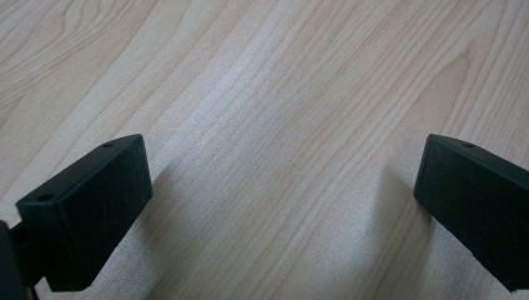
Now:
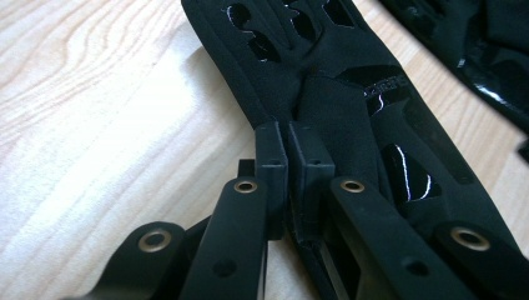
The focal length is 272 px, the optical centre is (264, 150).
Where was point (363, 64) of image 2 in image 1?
out of view
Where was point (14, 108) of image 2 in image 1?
[19, 72]
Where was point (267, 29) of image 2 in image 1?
out of view
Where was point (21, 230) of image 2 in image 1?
[23, 175]
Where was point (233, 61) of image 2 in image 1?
out of view
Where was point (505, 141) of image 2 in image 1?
out of view
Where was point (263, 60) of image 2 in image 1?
out of view
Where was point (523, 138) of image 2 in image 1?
out of view
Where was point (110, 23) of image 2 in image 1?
out of view
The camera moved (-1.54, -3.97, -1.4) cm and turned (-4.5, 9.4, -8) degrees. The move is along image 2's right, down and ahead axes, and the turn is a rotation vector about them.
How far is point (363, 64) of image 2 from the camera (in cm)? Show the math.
Match in image 1: out of view, so can't triangulate
Depth by eye ≈ 11.9 cm
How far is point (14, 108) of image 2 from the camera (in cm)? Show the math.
Match in image 1: (19, 72)
Lens distortion: small
Corrected for the turn = (19, 72) rotated by (4.5, -9.4, 8) degrees = (-69, -14)
Parallax in y = -14 - 108 = -122 px
Pixels from centre = -14 - 150 = -164 px
Depth = (focal length * move down - pixels from centre * move ahead) / parallax = (272 * (-3.97) - (-164) * (-1.4)) / (-122) = (-1079.84 - 229.6) / (-122) = -1309.44 / (-122) = 10.7 cm
